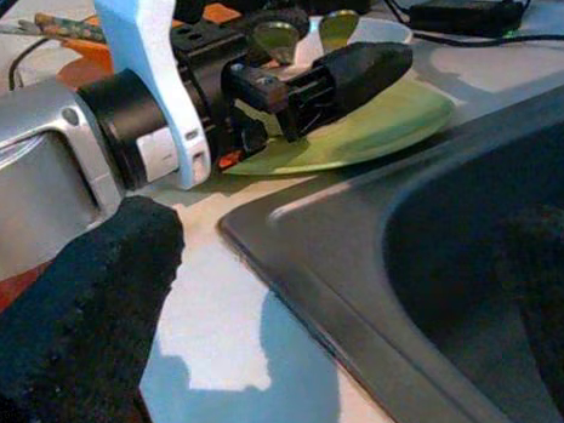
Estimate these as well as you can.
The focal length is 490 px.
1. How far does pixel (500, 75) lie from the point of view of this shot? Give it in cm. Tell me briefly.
From where the picture was taken, pixel (500, 75) is about 43.5 cm away.
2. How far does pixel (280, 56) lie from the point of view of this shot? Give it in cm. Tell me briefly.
From where the picture was taken, pixel (280, 56) is about 25.1 cm away.
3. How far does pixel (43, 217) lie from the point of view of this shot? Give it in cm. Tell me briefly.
From where the picture was taken, pixel (43, 217) is about 17.5 cm away.
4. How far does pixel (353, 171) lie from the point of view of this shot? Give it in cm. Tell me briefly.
From where the picture was taken, pixel (353, 171) is about 30.3 cm away.
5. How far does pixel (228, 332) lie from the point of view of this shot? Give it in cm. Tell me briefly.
From where the picture was taken, pixel (228, 332) is about 20.5 cm away.
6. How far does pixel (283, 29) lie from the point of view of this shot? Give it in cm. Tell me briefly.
From where the picture was taken, pixel (283, 29) is about 24.0 cm away.
